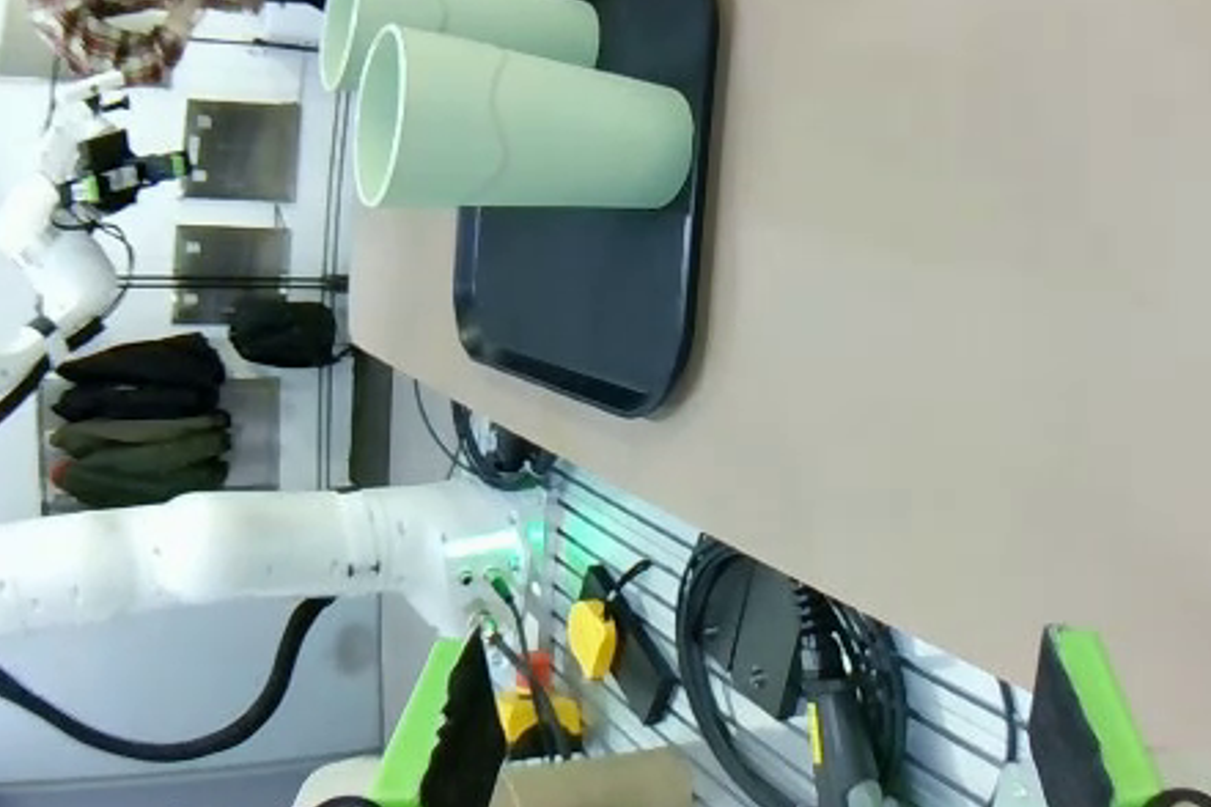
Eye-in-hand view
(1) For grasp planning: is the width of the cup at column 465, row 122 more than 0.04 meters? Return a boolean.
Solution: true
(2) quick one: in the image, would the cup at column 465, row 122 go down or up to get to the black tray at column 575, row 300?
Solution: down
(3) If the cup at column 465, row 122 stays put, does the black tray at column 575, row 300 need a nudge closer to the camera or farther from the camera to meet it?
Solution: closer
